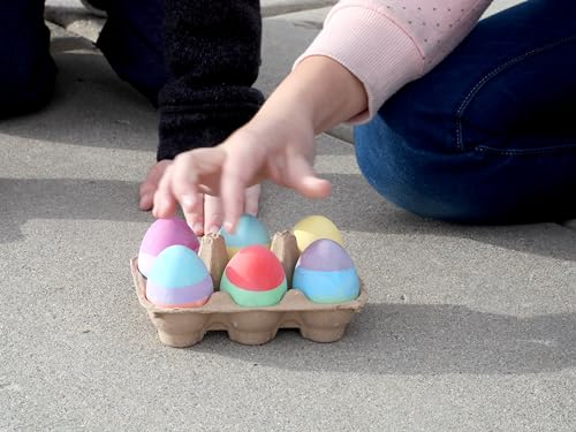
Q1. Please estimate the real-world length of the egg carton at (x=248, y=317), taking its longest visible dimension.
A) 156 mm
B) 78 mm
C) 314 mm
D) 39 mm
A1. A) 156 mm

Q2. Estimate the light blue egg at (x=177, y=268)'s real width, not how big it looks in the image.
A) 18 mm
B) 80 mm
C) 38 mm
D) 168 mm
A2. C) 38 mm

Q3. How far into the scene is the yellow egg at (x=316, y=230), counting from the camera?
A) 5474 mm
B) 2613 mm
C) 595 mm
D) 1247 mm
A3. D) 1247 mm

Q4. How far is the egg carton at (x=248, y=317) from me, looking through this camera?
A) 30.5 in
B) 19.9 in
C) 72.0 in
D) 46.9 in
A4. D) 46.9 in

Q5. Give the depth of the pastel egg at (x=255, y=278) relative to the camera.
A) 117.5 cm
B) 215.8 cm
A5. A) 117.5 cm

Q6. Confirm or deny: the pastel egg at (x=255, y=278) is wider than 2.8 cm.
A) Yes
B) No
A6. A) Yes

